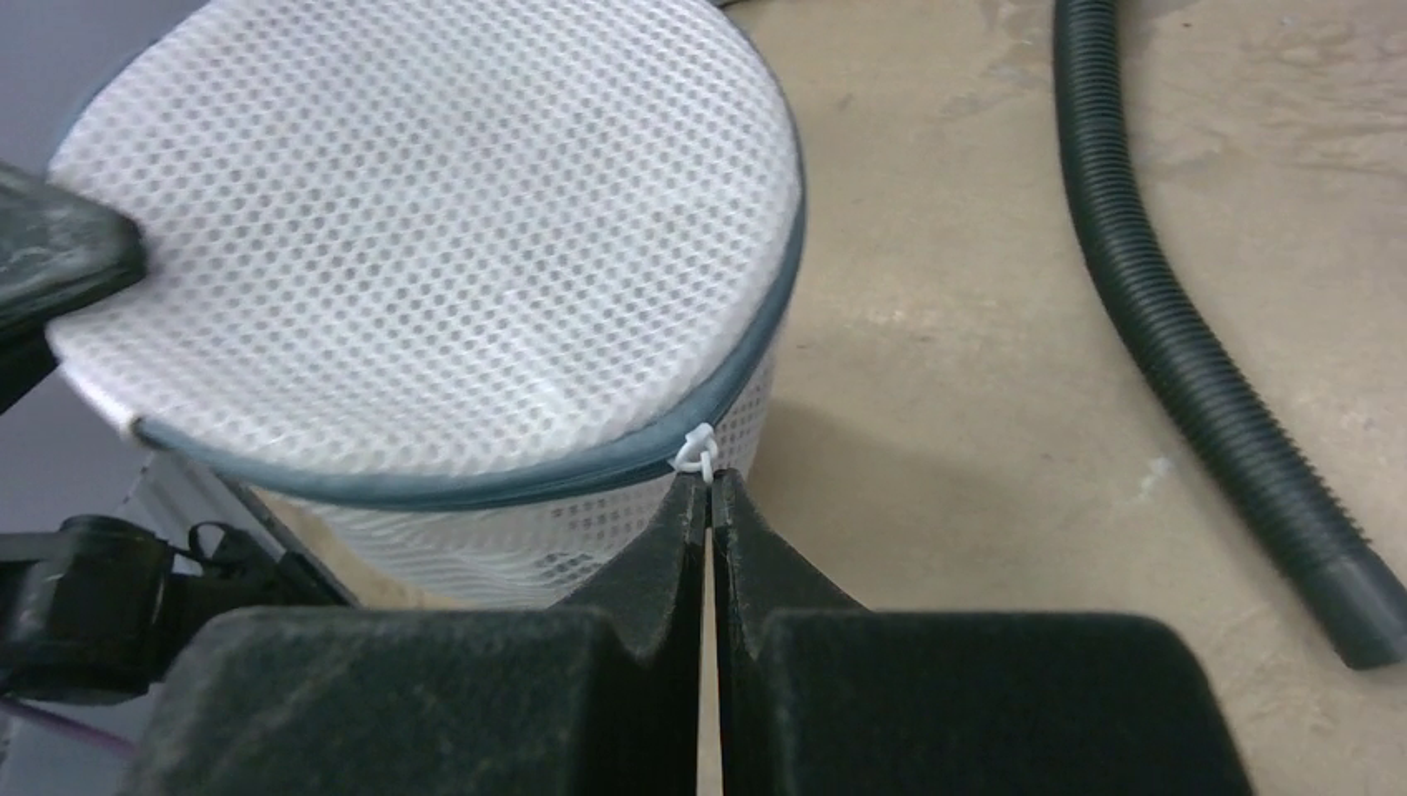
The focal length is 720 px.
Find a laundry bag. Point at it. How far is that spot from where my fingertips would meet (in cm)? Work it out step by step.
Where the fingertips would meet: pixel (709, 483), depth ≈ 15.0 cm
Laundry bag: pixel (457, 191), depth ≈ 15.9 cm
Ahead = object depth − fingertip depth = 15.9 − 15.0 = 0.9 cm
Right of the fingertips ≈ -5.6 cm
Down from the fingertips ≈ -6.3 cm
Straight-line distance = √(ahead² + right² + down²) = √(0.9² + (-5.6)² + (-6.3)²) = 8.5 cm
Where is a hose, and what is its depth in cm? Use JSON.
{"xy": [1306, 531], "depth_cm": 20.5}
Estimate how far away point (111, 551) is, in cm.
37.1
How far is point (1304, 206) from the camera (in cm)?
25.0
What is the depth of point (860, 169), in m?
0.35
